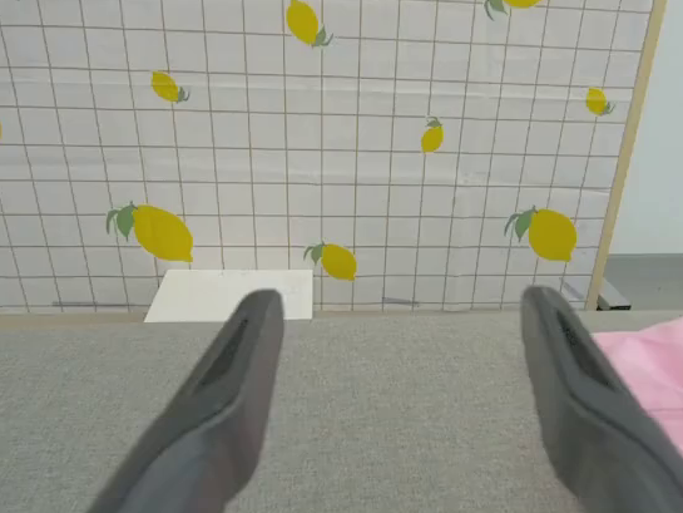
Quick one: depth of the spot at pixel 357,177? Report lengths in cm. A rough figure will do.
Approximately 80 cm.
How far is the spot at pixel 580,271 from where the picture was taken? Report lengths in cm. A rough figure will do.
Approximately 87 cm.
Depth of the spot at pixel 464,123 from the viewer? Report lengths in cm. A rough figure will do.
Approximately 78 cm.
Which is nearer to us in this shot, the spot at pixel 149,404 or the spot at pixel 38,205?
The spot at pixel 149,404.
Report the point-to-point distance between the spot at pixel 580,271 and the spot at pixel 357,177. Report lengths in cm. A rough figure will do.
Approximately 35 cm.
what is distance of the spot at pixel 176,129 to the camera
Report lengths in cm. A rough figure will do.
Approximately 77 cm.
